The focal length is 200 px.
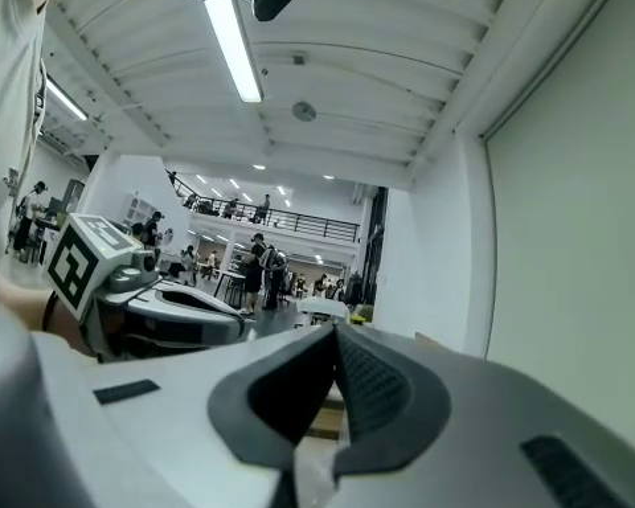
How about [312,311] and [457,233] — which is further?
[312,311]

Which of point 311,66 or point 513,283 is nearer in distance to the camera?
point 513,283

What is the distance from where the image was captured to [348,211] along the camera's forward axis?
4.810 metres

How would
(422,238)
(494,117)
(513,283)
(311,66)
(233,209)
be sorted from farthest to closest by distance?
(233,209)
(422,238)
(311,66)
(494,117)
(513,283)

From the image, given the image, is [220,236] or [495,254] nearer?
[495,254]

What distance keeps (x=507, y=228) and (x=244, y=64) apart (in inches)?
81.58

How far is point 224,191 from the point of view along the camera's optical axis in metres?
4.889

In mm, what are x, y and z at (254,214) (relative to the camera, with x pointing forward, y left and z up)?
(4898, 1594, 958)

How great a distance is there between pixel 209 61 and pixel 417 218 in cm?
273.6

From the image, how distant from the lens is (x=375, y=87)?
1341mm

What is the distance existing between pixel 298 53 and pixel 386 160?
5.547 feet

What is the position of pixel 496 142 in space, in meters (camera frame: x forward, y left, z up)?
(1.010, -1.335, 0.801)

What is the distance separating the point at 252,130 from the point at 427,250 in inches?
92.28

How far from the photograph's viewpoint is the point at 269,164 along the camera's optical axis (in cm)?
257.4

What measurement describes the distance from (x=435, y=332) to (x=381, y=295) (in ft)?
6.057

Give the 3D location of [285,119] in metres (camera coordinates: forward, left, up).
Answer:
(1.983, 0.400, 1.523)

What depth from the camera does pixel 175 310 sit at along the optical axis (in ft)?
0.530

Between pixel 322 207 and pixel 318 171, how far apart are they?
2405mm

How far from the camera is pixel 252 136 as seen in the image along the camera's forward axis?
2.173 m

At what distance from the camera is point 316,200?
15.896ft

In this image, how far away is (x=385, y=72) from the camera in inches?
45.66

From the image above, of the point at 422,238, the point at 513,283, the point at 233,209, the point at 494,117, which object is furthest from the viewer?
the point at 233,209

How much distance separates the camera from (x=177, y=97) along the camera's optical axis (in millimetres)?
1757
